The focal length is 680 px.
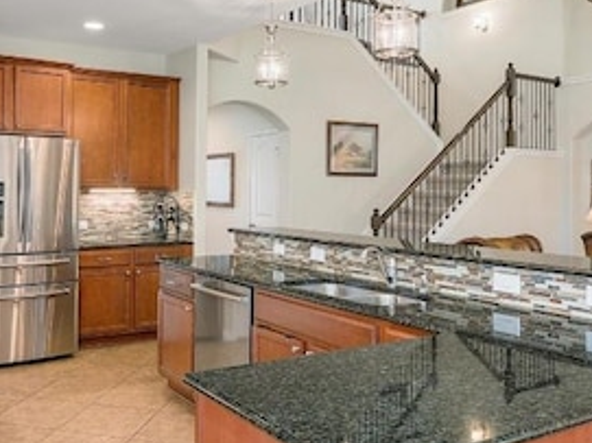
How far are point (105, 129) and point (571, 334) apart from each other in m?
4.67

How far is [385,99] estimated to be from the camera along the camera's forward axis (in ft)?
28.1

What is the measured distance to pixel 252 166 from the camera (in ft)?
28.2

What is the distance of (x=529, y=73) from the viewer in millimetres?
9069

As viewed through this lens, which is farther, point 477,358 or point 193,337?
point 193,337

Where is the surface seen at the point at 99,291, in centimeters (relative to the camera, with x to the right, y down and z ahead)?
(-176, 62, 590)

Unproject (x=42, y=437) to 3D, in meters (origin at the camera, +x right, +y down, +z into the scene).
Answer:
(-1.44, 1.23, 3.68)

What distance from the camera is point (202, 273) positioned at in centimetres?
406

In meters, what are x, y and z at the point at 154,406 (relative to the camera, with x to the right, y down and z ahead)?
(-0.93, 1.20, 4.29)

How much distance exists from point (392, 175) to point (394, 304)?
550 centimetres

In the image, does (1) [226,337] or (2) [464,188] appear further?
(2) [464,188]

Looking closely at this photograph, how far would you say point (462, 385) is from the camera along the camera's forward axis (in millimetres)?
1778

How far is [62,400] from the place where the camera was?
14.3ft

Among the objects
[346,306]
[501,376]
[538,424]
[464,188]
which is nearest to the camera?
[538,424]

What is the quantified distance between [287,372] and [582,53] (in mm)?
7950

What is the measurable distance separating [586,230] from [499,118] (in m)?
1.65

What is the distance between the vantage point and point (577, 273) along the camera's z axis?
2630 millimetres

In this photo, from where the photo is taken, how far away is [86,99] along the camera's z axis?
5981mm

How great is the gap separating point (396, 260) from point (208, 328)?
123 centimetres

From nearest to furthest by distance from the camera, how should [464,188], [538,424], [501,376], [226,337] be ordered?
[538,424] < [501,376] < [226,337] < [464,188]

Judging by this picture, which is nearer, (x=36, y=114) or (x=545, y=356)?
(x=545, y=356)

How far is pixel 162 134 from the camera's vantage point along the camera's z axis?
21.1 ft

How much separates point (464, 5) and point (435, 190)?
285 centimetres
